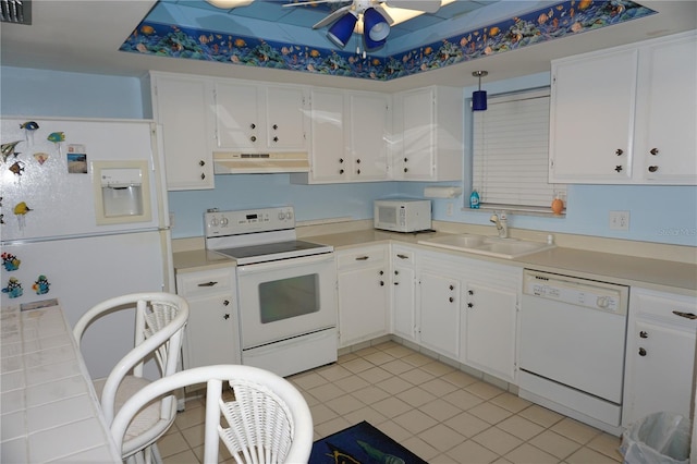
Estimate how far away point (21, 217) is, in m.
2.473
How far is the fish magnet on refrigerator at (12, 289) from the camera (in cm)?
246.7
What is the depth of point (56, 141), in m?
2.539
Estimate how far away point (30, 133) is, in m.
2.463
